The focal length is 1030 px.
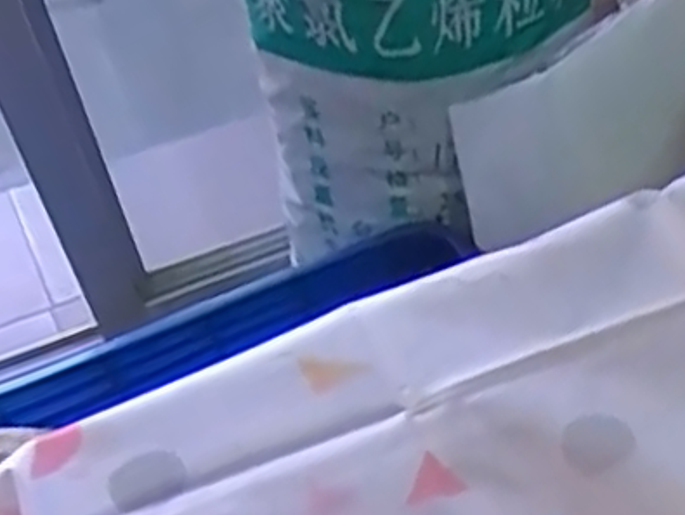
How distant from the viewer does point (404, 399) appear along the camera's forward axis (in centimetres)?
47.3

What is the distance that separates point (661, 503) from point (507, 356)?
0.11 meters

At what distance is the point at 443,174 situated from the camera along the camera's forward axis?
1.02m

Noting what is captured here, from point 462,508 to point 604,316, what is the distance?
0.12 meters

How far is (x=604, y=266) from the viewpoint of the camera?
20.21 inches

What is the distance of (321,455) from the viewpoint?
45.9 cm

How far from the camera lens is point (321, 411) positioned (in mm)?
476

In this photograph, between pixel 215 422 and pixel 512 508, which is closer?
pixel 512 508

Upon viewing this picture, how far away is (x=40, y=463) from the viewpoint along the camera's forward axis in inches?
18.66

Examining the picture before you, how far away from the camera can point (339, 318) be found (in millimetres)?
518

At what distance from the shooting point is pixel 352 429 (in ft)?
1.53

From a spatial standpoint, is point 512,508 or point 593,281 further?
point 593,281

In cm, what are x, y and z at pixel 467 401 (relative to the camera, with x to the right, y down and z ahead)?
(5.7, 6.6, 47.0)

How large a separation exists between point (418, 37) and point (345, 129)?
0.12 metres

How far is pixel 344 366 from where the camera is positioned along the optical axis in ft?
1.60

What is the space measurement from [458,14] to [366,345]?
0.49m

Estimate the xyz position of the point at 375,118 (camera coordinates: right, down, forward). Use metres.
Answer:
(0.033, -0.126, 0.976)

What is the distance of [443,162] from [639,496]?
62.8 cm

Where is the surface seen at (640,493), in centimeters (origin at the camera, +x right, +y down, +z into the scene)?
(12.4, 9.8, 41.3)

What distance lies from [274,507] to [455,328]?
12.5 cm
